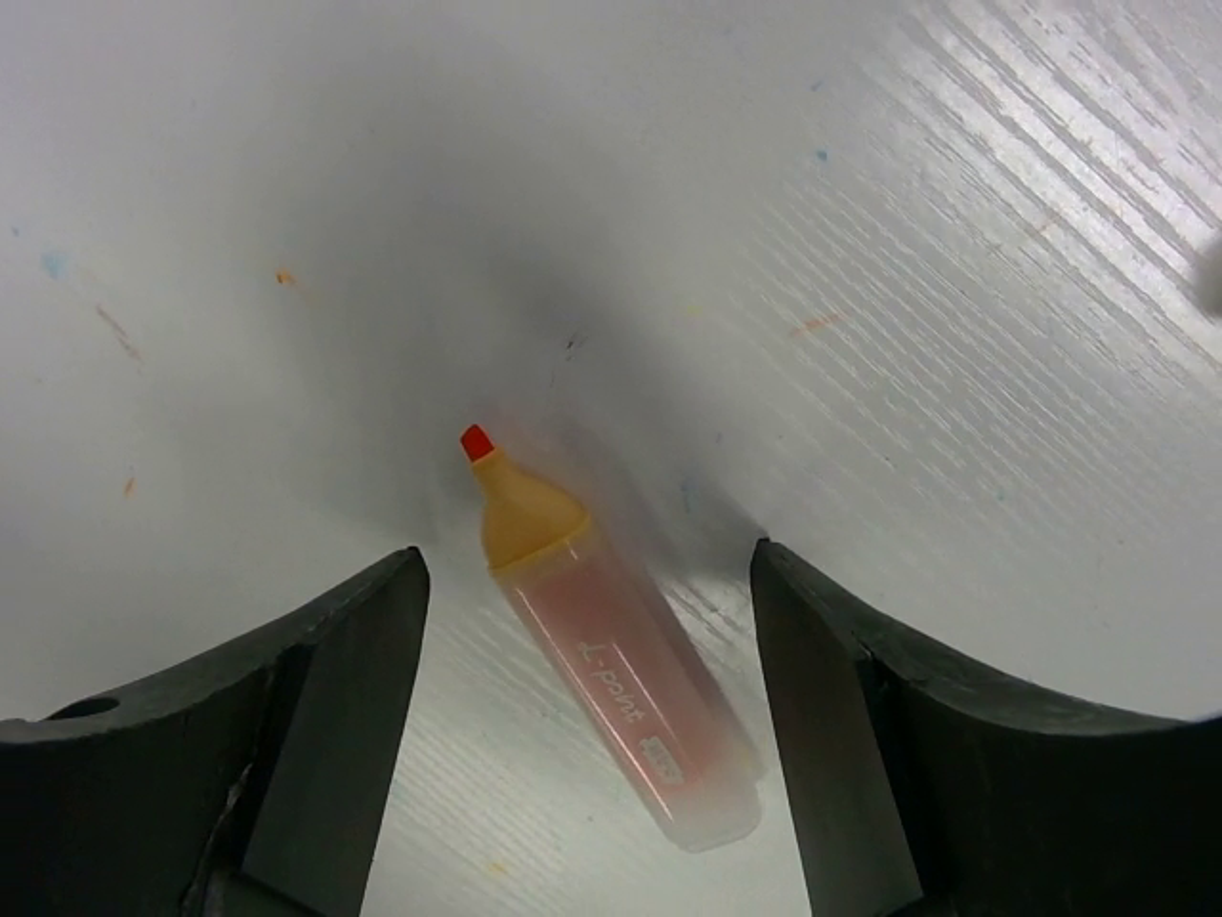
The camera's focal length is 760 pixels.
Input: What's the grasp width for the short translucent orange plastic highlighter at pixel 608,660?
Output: Width-wise, the short translucent orange plastic highlighter at pixel 608,660 comes in at 2.6cm.
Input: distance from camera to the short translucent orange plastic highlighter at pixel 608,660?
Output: The short translucent orange plastic highlighter at pixel 608,660 sits 15.6cm from the camera.
